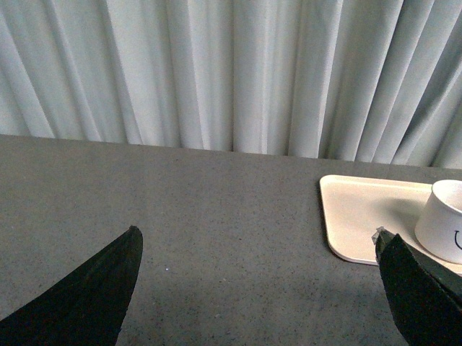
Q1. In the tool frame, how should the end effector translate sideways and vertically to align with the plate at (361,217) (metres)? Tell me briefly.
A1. The gripper should go 0.217 m right and 0.237 m down.

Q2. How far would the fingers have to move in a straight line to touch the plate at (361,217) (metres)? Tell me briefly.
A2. Something like 0.450 m.

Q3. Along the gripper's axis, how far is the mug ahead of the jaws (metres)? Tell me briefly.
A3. About 0.225 m, forward only.

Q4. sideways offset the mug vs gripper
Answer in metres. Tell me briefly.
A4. 0.281 m right to line up with the mug.

